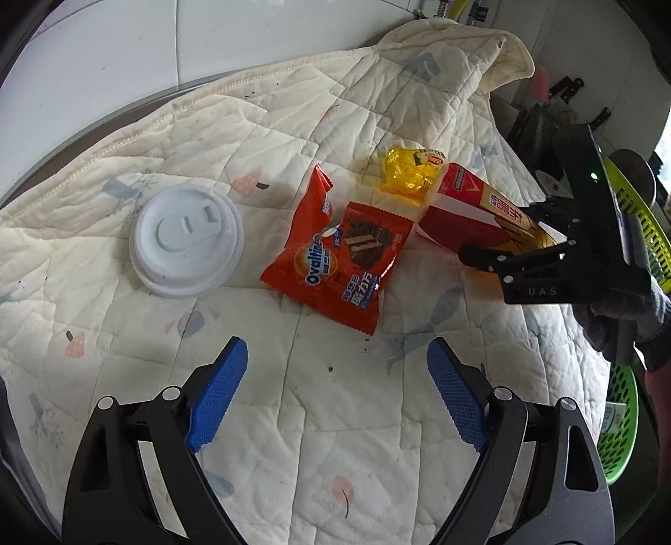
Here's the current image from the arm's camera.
- the surface at (x=130, y=299) depth estimate: 14.9 cm
- dist the surface at (x=119, y=209) to the surface at (x=433, y=68): 36.1 cm
- nearest pick (the surface at (x=305, y=138), the surface at (x=119, y=209)): the surface at (x=119, y=209)
- range to the surface at (x=458, y=128): 31.8 cm
- the surface at (x=435, y=367) vs the surface at (x=433, y=68) farther: the surface at (x=433, y=68)
- measured depth of the surface at (x=313, y=53): 20.6 cm
